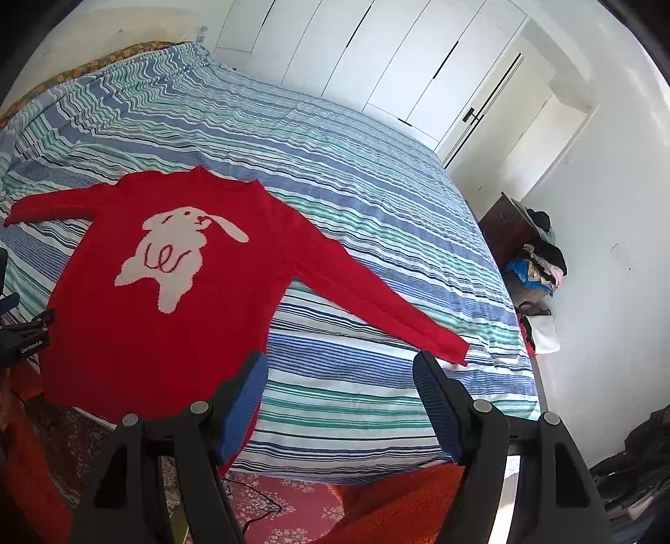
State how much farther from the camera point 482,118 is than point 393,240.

60.9 inches

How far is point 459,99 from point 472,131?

23.9 inches

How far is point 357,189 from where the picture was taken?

25.8 inches

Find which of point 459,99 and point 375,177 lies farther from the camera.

point 459,99

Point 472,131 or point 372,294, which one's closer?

point 372,294

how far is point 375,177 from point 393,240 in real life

12.6 inches

